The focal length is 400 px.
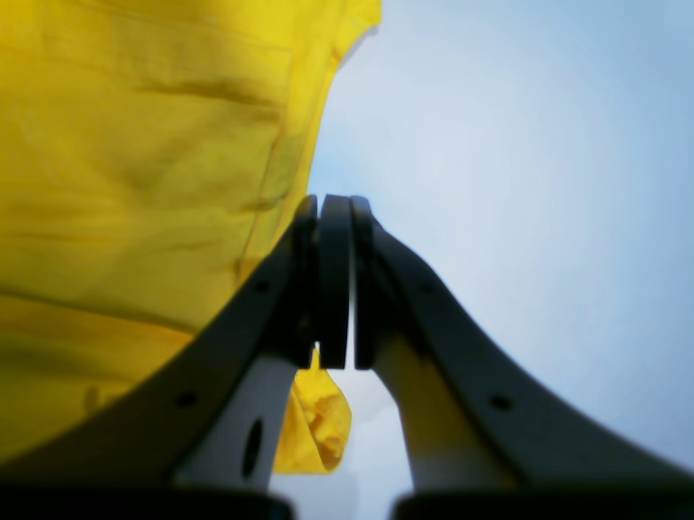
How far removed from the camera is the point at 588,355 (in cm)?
23.8

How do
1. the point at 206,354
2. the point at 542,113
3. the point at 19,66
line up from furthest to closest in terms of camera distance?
the point at 542,113
the point at 19,66
the point at 206,354

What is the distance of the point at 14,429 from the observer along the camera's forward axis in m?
0.170

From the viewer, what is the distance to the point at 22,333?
0.164 metres

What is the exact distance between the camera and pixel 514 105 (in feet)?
0.655

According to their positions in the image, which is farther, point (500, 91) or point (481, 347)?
point (500, 91)

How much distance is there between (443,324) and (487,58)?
0.557 feet

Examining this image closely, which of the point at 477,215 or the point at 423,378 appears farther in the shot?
the point at 477,215

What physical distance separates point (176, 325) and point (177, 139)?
81mm

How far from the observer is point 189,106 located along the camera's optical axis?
16.1 centimetres

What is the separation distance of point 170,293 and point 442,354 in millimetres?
143

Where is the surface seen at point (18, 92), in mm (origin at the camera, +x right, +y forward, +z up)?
(-125, 148, 64)

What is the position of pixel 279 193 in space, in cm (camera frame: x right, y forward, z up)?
(-3.0, 17.4, 2.9)

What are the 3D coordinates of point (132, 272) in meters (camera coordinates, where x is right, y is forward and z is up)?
(-0.092, 0.169, -0.005)

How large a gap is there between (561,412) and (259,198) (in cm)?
14.2

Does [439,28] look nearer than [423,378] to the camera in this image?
No

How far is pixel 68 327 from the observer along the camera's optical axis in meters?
0.167

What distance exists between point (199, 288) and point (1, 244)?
7.8 cm

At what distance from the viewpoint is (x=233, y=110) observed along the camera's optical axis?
0.540 feet

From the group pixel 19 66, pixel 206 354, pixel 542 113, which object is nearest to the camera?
pixel 206 354

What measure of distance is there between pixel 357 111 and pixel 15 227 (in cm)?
15.0

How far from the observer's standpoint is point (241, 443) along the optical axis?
65 mm

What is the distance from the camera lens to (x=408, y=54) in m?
0.183
